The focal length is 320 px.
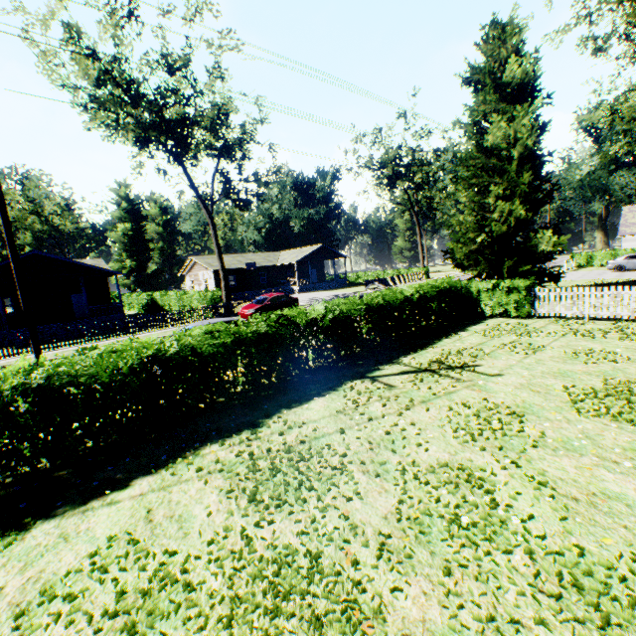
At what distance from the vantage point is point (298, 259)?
44.2m

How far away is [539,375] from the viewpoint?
8.09 meters

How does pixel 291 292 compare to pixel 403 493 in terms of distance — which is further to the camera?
pixel 291 292

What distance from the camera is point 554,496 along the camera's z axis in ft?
13.5

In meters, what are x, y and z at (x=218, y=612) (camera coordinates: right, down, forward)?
(-0.98, 2.90, 3.13)

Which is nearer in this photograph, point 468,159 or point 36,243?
point 468,159

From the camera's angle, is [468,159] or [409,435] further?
[468,159]

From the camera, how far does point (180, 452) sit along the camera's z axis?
6.16m

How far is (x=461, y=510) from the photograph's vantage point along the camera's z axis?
407cm

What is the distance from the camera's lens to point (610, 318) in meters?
13.1

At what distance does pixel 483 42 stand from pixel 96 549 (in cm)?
2584

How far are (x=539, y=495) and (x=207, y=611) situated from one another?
4181 mm

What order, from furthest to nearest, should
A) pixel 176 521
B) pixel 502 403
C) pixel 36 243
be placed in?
1. pixel 36 243
2. pixel 502 403
3. pixel 176 521

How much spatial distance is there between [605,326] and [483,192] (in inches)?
483

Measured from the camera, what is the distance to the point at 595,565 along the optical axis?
3.21 meters

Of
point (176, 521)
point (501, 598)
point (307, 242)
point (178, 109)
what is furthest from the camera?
point (307, 242)

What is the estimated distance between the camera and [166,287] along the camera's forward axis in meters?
75.2

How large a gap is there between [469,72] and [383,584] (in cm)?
2590

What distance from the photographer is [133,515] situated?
15.1ft

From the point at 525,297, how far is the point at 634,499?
1203 cm

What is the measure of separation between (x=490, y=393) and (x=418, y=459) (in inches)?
128

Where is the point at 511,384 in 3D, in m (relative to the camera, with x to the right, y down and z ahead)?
(4.69, 1.60, 7.72)

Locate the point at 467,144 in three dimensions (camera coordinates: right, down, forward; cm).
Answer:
(1887, -2188, 4012)
